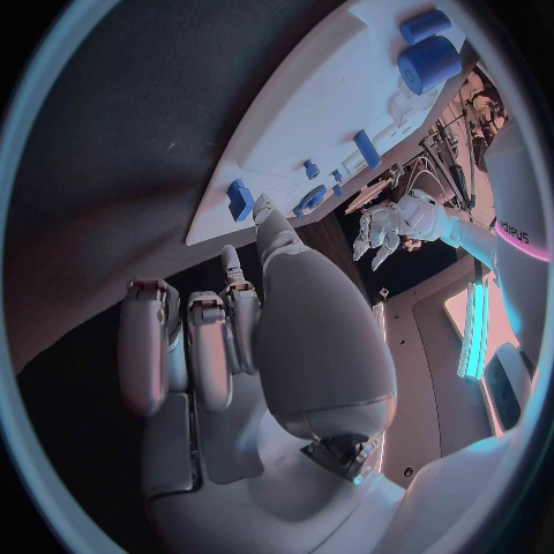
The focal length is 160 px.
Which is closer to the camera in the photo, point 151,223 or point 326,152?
point 151,223

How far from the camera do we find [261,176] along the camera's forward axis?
0.141 m

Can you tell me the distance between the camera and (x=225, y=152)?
9.7cm

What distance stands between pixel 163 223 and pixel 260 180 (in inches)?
3.97

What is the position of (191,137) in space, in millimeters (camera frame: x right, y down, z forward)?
(-49, -67, 72)

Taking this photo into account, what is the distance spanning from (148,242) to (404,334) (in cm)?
266.9

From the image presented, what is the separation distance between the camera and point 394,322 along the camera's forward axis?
209.1 centimetres

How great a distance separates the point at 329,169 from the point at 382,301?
353.9 cm

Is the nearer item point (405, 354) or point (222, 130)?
point (222, 130)

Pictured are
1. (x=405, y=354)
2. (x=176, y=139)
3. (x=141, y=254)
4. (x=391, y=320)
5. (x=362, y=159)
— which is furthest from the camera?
(x=391, y=320)

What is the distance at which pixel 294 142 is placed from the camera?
0.106 metres

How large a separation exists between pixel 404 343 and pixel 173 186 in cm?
250.6

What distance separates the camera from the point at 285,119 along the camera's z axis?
0.258 feet

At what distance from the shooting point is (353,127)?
0.381 feet

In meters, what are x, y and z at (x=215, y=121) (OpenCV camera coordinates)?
(-0.035, -0.075, 0.073)

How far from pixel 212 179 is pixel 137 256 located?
0.107 metres

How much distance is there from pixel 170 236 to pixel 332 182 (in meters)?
0.313

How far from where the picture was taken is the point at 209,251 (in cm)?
25.3

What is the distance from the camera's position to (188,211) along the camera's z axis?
13.3cm

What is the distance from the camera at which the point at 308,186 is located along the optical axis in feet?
0.786

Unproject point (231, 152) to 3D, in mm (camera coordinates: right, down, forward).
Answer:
(-30, -71, 97)

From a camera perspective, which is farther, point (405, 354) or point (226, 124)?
point (405, 354)

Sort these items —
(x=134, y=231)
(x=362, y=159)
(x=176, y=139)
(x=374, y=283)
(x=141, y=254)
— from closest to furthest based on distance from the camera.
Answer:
(x=176, y=139)
(x=134, y=231)
(x=141, y=254)
(x=362, y=159)
(x=374, y=283)
